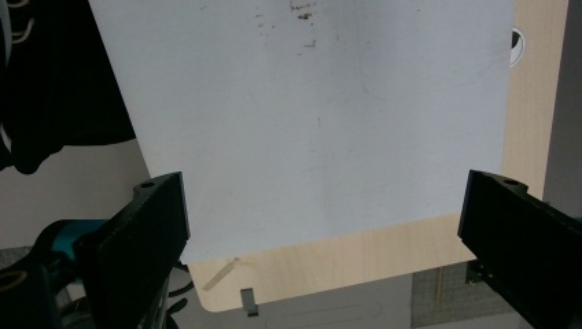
> Compute the depth of the sheet at (323,124) in camera coordinates.
a) 85 mm
b) 401 mm
c) 184 mm
b)
> If I'm looking through this camera, how far away is the tabletop at (385,261)?
a) 515 mm
b) 322 mm
c) 202 mm
a)
> What's the distance to point (105,185) from the camera position?
a) 2025 mm
b) 1118 mm
b)
> depth from camera for point (199,191)
a) 418 mm
b) 245 mm
c) 144 mm
d) 85 mm
a)
